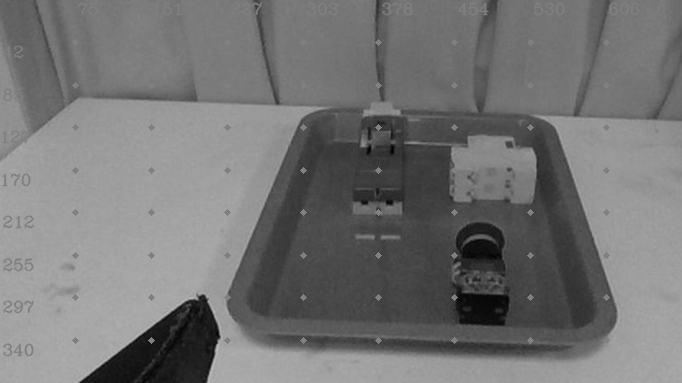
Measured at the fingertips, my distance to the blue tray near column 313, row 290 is 40.3 cm.
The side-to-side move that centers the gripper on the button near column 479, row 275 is 4.1 cm to the right.
